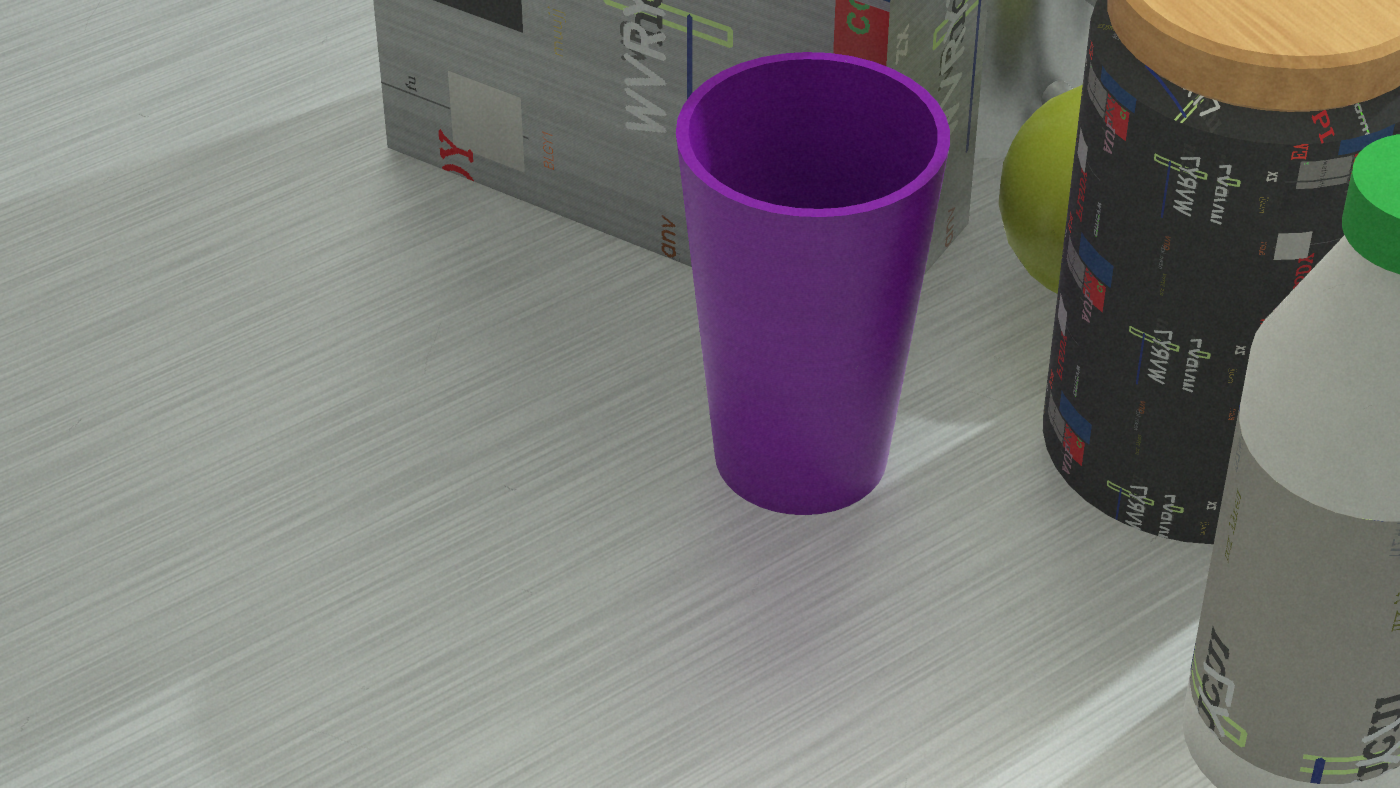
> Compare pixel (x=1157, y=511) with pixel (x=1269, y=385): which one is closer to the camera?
pixel (x=1269, y=385)
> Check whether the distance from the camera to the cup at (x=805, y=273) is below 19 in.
nope
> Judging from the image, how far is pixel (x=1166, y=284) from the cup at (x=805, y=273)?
approx. 3.3 in
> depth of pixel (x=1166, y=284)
approx. 24.6 in
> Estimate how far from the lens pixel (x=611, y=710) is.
approx. 25.2 in
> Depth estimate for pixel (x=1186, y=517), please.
approx. 26.3 in
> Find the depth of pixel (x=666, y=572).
approx. 26.6 in
